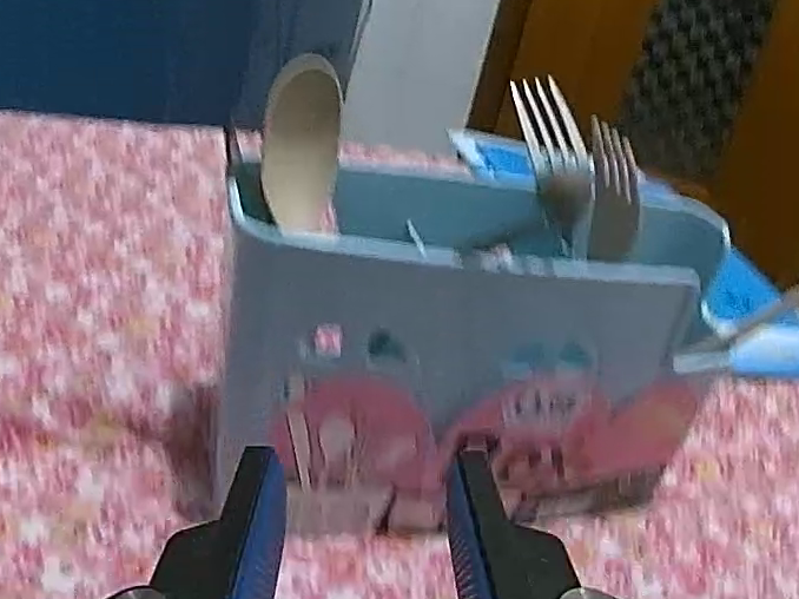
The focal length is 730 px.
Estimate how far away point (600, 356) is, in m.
0.22
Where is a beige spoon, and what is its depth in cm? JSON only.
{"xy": [303, 105], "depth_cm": 21.8}
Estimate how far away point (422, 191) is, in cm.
25.1
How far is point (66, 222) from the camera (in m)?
0.37
